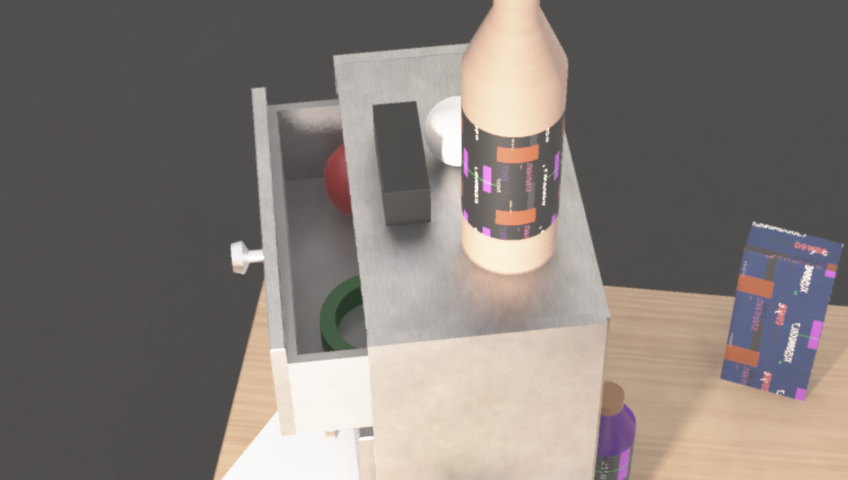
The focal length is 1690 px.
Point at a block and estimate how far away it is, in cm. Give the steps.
Location: (401, 163)
Edges: (378, 166), (425, 160)
Span in the image = √((425 - 378)² + (166 - 160)²) = 47 px
Real span ≈ 3.7 cm
Depth = focal length × real span / span in the image = 1690 × 3.7 / 47 = 133.0 cm
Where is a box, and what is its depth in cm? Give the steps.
Location: (779, 310)
Edges: (735, 300), (823, 322)
Span in the image = √((823 - 735)² + (322 - 300)²) = 91 px
Real span ≈ 8.6 cm
Depth = focal length × real span / span in the image = 1690 × 8.6 / 91 = 159.7 cm
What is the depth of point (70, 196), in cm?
288.7
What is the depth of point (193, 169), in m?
2.925
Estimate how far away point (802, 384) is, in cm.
169.8
